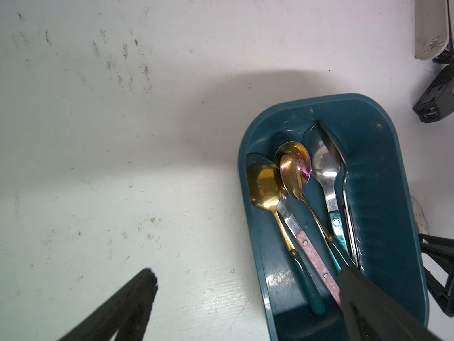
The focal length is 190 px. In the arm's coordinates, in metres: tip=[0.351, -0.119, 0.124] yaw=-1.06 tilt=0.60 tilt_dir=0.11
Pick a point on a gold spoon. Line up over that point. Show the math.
Gold spoon: at (264, 191)
Going straight down, the gripper lands at: (221, 226)
Error right in the image ~ 0.042 m
Error up in the image ~ 0.036 m
Image right, in the arm's axes = (cos(yaw), sin(yaw)) = (cos(-1.06), sin(-1.06)) = (0.489, -0.872)
Image up, in the arm's axes = (-sin(yaw), cos(yaw)) = (0.872, 0.489)
Move = error right * image right + error up * image up = 0.042 * (0.489, -0.872) + 0.036 * (0.872, 0.489) = (0.052, -0.019) m
Goal = tip + move = (0.351, -0.119) + (0.052, -0.019) = (0.403, -0.138) m
Length of the move = sqrt(0.052**2 + (-0.019)**2) = 0.055 m
Already lined up (within 0.02 m)? 0.055 >= 0.02, so no
